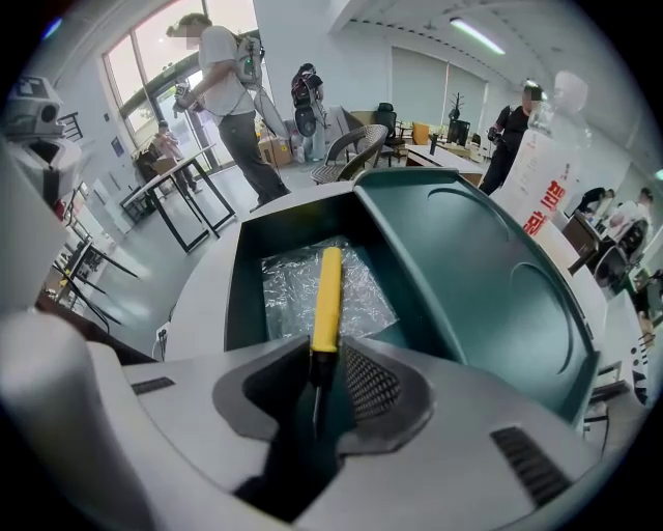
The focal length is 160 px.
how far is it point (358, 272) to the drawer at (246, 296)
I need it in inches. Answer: 4.1
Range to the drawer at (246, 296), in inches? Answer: 4.7
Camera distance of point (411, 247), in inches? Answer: 3.7
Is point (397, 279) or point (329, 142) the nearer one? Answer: point (397, 279)
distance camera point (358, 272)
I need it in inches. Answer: 5.9
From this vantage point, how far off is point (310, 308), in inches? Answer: 5.4
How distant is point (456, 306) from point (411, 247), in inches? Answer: 1.8
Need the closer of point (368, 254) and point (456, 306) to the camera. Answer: point (456, 306)
